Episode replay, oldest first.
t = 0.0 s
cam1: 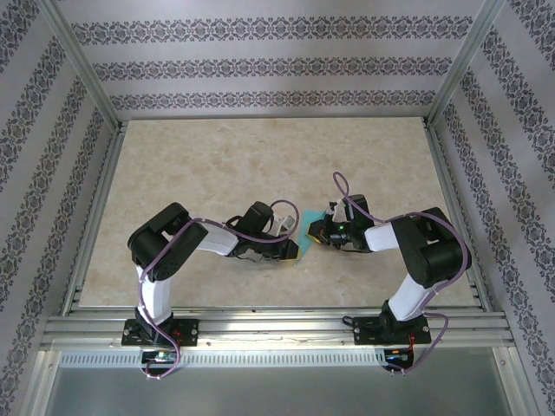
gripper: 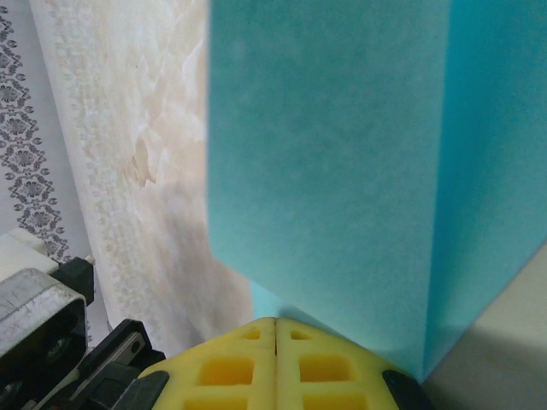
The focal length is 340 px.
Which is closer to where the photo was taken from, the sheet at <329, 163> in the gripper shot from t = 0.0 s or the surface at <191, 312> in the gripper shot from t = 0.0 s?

the sheet at <329, 163> in the gripper shot from t = 0.0 s

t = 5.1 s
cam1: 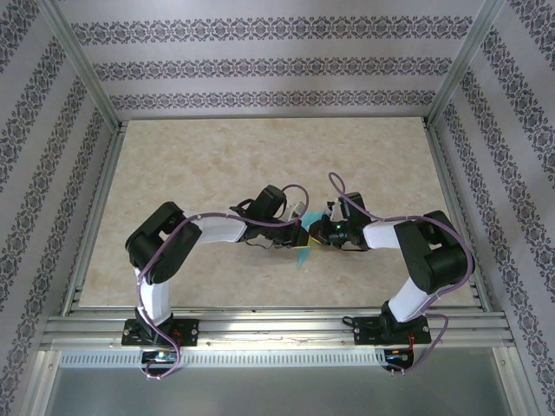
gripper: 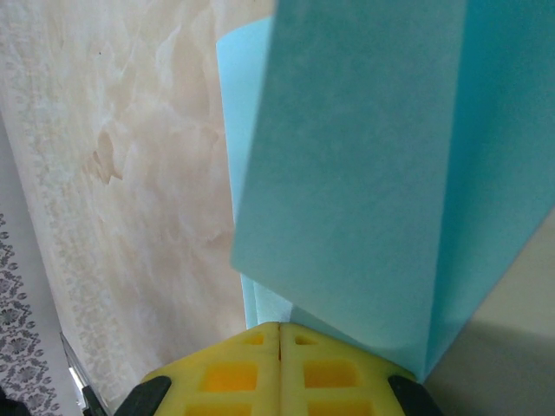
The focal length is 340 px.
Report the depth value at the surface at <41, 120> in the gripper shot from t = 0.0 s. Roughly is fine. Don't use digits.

sixty-three centimetres

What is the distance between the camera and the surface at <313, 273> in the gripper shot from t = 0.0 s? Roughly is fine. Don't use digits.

eight centimetres

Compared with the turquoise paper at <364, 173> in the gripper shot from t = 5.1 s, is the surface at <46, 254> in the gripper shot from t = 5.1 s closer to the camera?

no

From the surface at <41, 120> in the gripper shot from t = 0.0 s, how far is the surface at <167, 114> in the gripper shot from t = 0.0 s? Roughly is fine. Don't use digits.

sixty-five centimetres

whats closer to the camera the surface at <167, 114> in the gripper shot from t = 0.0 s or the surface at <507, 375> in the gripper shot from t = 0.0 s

the surface at <507, 375> in the gripper shot from t = 0.0 s

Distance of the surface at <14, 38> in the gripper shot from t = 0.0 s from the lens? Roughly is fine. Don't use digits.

sixty-one centimetres

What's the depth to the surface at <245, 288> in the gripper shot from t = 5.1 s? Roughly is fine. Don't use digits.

ten centimetres

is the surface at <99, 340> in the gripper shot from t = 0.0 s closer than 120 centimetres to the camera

yes

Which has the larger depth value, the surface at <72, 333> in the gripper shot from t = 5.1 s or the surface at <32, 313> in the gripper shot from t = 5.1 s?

the surface at <32, 313> in the gripper shot from t = 5.1 s

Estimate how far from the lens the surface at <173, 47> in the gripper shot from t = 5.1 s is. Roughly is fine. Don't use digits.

eleven centimetres

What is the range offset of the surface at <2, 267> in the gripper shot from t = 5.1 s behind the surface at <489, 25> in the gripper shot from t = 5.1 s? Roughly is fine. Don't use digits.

fifty-six centimetres

